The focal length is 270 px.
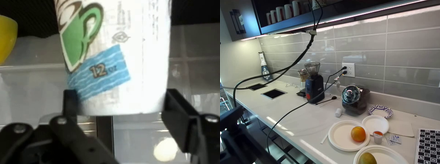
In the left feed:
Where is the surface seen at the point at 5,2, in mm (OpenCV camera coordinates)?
(-122, -95, 301)

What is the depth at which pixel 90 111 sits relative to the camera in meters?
0.153

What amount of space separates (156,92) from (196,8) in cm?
25.5

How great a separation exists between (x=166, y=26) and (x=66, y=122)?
0.270 feet

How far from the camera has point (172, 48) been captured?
17.61 inches

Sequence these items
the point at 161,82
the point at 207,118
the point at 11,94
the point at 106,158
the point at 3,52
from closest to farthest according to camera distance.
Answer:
1. the point at 106,158
2. the point at 207,118
3. the point at 161,82
4. the point at 3,52
5. the point at 11,94

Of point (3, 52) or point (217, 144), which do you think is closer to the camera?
point (217, 144)

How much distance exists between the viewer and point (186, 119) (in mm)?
140

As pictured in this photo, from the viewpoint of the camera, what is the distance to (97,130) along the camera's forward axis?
0.416 metres

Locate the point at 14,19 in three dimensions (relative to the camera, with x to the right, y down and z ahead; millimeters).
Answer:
(-134, -88, 359)

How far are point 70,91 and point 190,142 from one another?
2.75 inches

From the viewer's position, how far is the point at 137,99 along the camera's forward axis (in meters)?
0.150

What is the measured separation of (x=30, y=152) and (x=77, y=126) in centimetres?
2.3

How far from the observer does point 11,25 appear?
358 mm

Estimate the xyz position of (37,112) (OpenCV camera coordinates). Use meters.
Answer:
(-0.120, 0.051, 0.436)

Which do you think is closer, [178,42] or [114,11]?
[114,11]

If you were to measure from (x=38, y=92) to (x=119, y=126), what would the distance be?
0.142 metres

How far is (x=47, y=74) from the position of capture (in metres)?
0.440

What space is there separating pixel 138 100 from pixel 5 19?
0.268 metres

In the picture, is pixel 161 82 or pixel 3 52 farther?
pixel 3 52

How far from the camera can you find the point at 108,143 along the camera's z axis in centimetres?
41.4

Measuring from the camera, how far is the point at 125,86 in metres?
0.148

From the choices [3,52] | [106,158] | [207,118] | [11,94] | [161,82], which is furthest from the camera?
[11,94]
